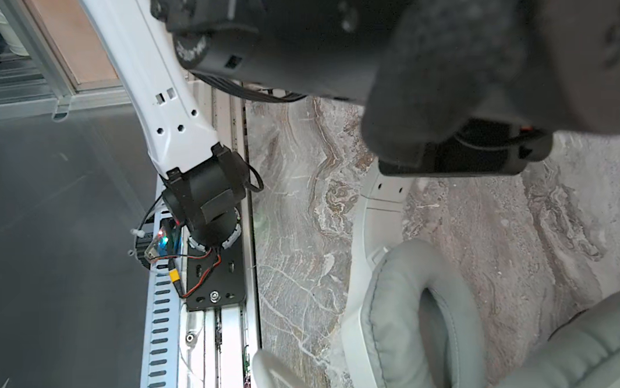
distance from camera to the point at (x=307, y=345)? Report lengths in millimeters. Somewhere near 429 millimeters.
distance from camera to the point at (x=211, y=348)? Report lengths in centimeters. 42.6 centimeters or so.
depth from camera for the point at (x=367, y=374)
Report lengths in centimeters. I'd estimate 21.0 centimeters.
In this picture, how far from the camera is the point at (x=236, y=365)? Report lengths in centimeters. It's 41.8 centimeters away.
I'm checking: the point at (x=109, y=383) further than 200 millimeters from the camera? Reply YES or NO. YES
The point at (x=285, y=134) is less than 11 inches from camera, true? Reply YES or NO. NO
